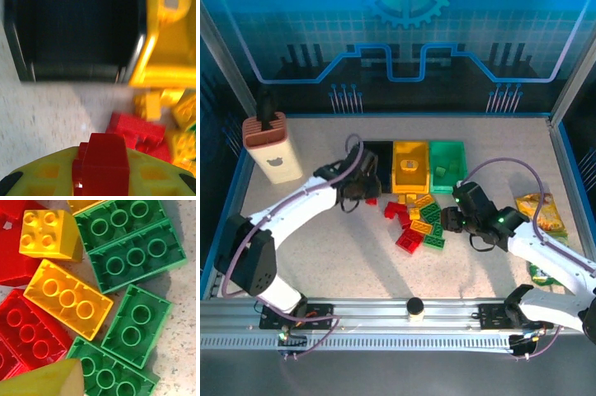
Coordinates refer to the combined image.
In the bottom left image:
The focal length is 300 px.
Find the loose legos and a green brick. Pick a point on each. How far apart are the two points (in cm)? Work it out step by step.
Loose legos: at (66, 298), depth ~ 21.7 cm
Green brick: at (113, 380), depth ~ 19.8 cm
Difference across the image ~ 6.3 cm
Depth difference = 21.7 - 19.8 = 1.9 cm
Distance = sqrt(difference across the image**2 + depth difference**2) = sqrt(6.3**2 + 1.9**2) = 6.6 cm
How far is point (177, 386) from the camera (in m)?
0.210
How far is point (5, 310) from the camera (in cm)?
22.6
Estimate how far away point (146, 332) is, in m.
0.203
